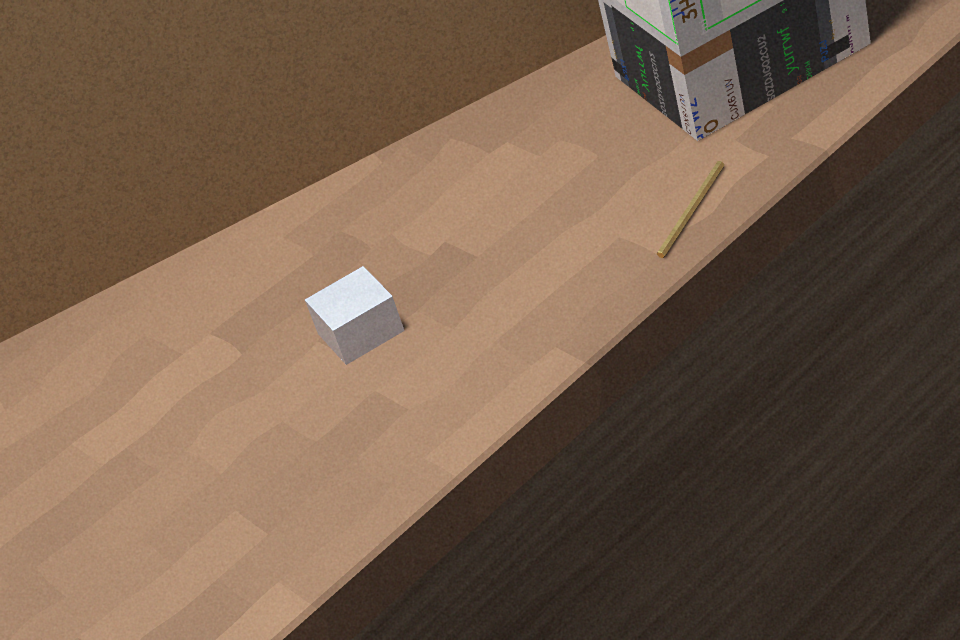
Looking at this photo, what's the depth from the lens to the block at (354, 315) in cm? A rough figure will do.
approximately 82 centimetres
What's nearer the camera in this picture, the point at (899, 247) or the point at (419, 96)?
the point at (419, 96)
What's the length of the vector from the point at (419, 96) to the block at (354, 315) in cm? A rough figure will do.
approximately 15 centimetres
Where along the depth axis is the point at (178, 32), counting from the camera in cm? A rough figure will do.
approximately 85 centimetres
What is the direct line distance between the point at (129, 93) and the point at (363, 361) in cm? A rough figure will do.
approximately 15 centimetres
